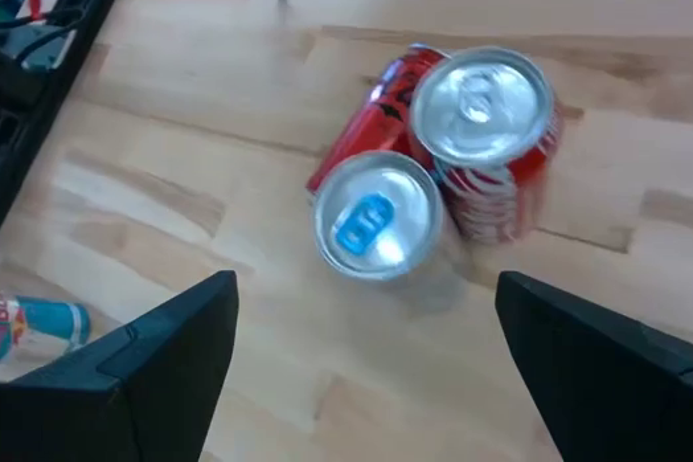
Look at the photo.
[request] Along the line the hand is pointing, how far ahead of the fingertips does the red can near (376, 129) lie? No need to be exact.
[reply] 17 centimeters
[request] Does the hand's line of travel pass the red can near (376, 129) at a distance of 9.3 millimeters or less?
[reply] no
